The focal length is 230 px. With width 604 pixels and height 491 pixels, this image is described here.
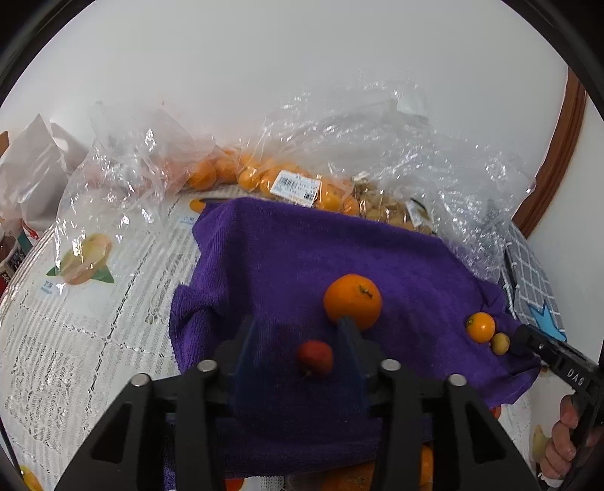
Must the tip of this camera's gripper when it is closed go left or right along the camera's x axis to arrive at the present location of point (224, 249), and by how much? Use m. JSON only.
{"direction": "left", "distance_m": 0.053}

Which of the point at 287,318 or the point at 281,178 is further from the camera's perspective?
the point at 281,178

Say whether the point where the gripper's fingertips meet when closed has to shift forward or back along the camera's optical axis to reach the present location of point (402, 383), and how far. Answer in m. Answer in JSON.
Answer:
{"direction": "back", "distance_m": 0.064}

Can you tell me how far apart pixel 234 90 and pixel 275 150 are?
12.7cm

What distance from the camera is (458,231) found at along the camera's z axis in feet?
0.89

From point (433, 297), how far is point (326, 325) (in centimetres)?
13.5

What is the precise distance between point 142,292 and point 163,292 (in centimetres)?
1.8

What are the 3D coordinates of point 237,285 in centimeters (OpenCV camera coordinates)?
(-4.5, 1.7, 16.6)

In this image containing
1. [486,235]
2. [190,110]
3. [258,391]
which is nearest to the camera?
[258,391]

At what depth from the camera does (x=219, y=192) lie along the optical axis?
285 millimetres

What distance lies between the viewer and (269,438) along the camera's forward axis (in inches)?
3.96

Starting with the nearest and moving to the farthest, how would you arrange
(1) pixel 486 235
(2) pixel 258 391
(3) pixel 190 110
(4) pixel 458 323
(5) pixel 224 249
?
(2) pixel 258 391
(5) pixel 224 249
(4) pixel 458 323
(1) pixel 486 235
(3) pixel 190 110

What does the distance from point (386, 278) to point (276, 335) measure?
133 mm

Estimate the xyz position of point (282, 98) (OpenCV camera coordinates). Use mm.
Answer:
(-25, -247, 287)

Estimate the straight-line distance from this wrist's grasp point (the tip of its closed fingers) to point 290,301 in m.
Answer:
0.05

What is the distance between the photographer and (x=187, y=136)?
0.24m

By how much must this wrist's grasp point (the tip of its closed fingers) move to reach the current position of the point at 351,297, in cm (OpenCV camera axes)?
(3.5, -1.1, 2.2)

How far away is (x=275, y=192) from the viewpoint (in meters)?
0.28

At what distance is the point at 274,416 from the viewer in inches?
4.42

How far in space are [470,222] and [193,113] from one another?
0.46 m

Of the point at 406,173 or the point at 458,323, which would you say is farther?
the point at 406,173

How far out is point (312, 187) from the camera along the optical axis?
28.6cm

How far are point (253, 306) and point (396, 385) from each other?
4.76 inches

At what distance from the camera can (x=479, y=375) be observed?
154 millimetres

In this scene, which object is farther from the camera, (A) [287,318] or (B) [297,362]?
(A) [287,318]

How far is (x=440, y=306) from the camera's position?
0.690 ft

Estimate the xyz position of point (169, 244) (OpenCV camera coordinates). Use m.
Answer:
(-0.121, -0.016, 0.194)
